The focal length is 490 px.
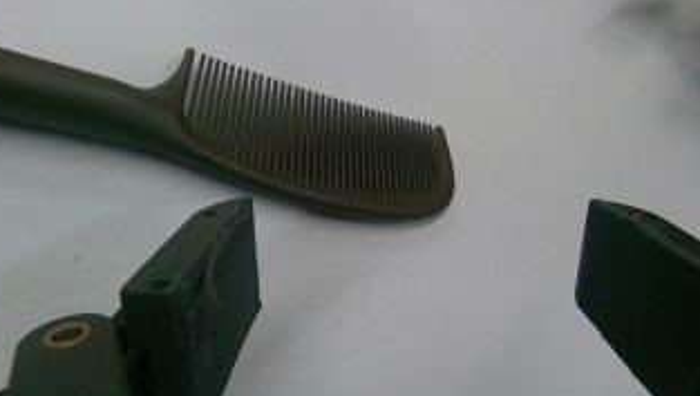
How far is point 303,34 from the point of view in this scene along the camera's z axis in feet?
0.684

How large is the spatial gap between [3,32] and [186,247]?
0.131 meters

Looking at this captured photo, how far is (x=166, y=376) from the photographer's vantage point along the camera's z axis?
70 millimetres

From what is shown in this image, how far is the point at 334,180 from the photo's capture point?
169 millimetres

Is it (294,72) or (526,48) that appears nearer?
(294,72)

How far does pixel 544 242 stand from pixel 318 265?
0.101 meters

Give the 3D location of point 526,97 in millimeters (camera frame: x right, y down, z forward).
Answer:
(90, -51, 245)

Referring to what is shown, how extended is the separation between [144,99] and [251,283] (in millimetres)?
85

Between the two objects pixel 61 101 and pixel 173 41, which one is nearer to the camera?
pixel 61 101

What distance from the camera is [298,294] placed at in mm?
152

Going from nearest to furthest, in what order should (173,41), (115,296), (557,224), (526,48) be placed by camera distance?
(115,296), (173,41), (557,224), (526,48)

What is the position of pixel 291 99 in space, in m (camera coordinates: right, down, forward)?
(-0.022, -0.036, 0.184)

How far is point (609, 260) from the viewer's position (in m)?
0.091

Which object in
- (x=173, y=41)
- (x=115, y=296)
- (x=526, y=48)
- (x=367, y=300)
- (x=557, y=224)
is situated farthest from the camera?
(x=526, y=48)

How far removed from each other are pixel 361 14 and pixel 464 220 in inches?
4.29

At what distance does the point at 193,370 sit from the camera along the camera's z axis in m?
0.070

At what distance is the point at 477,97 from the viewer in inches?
9.08

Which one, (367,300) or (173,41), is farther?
(173,41)

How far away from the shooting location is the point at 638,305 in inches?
3.26

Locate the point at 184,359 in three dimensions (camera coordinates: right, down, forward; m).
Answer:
(-0.024, 0.023, 0.069)

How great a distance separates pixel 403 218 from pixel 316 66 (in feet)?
0.245

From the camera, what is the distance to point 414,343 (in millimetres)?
157

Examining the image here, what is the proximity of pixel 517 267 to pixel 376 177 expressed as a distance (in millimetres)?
67
